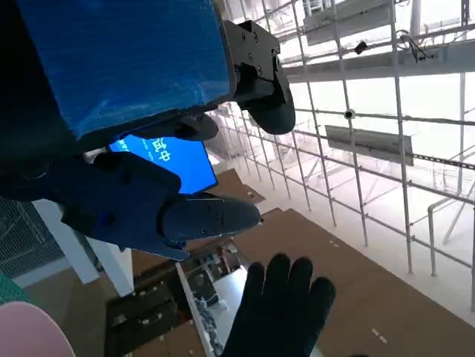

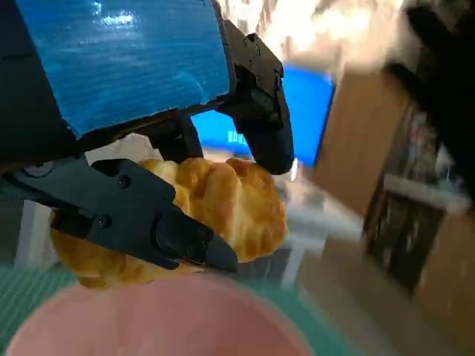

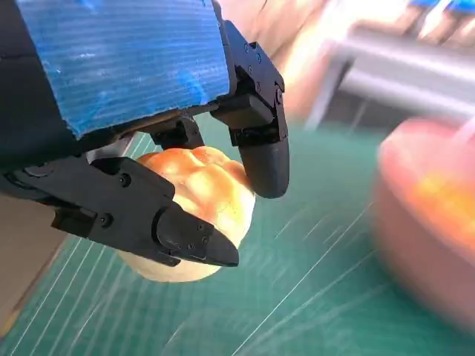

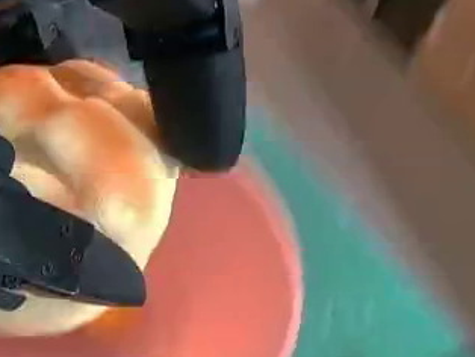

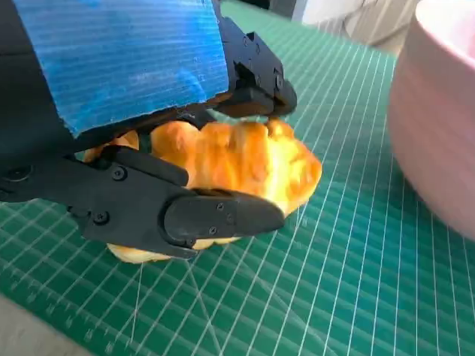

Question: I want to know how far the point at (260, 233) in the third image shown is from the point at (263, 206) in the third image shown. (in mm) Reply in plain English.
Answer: About 36mm apart.

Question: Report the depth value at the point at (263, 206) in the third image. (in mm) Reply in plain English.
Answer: It's about 290mm away.

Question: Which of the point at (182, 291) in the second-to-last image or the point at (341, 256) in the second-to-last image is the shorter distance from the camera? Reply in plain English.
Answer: The point at (182, 291) in the second-to-last image.

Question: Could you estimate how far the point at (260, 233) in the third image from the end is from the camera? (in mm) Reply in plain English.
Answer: Depth: 262mm.

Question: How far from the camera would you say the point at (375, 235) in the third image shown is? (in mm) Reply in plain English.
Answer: The point at (375, 235) in the third image shown sits about 288mm away.

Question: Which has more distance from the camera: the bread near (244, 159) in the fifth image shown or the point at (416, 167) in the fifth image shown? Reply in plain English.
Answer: The point at (416, 167) in the fifth image shown is the farther one.

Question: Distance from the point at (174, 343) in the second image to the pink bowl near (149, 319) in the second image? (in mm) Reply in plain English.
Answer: Estimated: 30mm.

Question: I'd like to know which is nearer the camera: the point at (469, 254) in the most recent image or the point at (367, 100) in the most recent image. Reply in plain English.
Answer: It looks like the point at (469, 254) in the most recent image is nearer.

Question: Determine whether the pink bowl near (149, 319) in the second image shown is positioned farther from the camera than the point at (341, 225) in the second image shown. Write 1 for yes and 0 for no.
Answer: 0

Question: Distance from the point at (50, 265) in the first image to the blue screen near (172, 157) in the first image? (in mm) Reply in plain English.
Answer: Estimated: 639mm.

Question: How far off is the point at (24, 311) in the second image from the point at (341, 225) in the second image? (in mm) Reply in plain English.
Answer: Around 846mm.

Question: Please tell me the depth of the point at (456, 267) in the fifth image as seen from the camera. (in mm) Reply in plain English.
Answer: 162mm, roughly.

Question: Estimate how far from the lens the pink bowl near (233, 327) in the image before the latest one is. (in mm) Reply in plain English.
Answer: It's about 231mm away.

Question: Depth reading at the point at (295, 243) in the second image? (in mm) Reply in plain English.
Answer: Depth: 961mm.

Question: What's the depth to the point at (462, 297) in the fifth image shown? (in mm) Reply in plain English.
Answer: The camera is 150mm from the point at (462, 297) in the fifth image shown.

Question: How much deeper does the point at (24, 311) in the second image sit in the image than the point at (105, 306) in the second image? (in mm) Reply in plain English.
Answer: Roughly 76mm farther from the camera.

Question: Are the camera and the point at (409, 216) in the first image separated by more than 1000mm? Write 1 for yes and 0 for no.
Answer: 1

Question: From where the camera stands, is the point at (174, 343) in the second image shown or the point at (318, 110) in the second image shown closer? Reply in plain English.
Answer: The nearer one is the point at (174, 343) in the second image shown.

